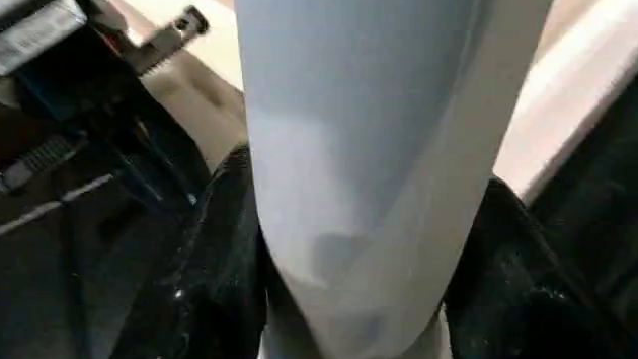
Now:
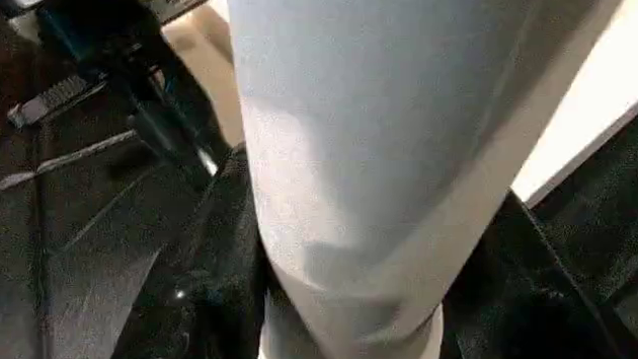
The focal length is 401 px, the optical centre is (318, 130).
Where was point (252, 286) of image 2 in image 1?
on the gripper
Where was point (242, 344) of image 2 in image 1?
on the gripper
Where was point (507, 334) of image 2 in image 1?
on the gripper
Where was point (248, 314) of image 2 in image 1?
on the gripper
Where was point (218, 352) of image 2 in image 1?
on the gripper
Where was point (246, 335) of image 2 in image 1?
on the gripper
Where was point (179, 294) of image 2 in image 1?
on the gripper
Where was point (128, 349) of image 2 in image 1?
on the gripper
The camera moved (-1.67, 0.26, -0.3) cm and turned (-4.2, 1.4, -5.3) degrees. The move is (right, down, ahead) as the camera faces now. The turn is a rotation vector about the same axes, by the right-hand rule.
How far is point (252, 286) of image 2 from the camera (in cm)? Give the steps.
Same point in image 1: it moves with the camera, so can't triangulate
Estimated depth: about 6.7 cm
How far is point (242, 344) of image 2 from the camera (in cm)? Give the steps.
Same point in image 1: it moves with the camera, so can't triangulate
Estimated depth: about 6.7 cm
